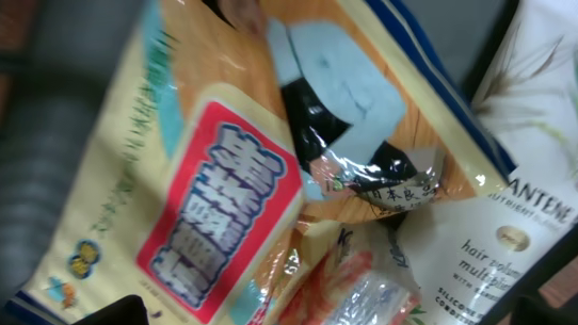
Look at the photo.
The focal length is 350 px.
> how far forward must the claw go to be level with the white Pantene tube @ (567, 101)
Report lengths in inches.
2.1 in
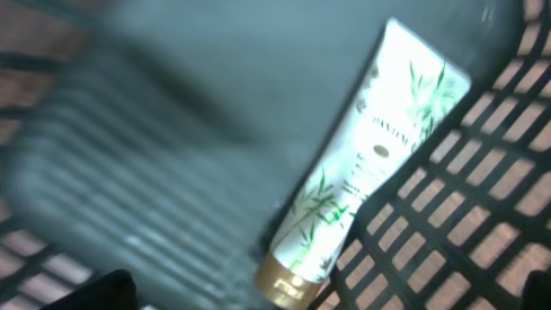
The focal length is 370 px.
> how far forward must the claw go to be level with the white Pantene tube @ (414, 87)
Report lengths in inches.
7.4 in
